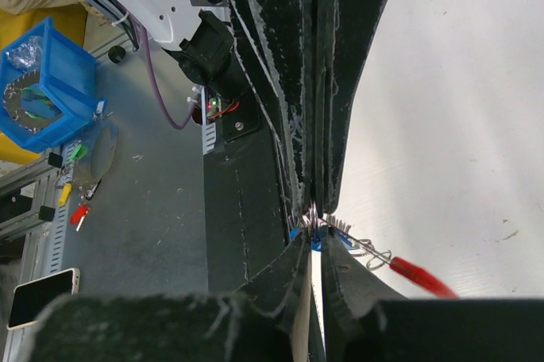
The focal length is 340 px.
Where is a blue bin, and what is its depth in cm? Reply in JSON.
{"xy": [67, 63], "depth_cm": 72.5}
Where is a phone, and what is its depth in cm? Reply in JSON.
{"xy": [36, 293], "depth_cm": 62.3}
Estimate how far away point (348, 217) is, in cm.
43.5
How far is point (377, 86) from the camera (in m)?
0.48
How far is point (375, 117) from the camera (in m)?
0.47
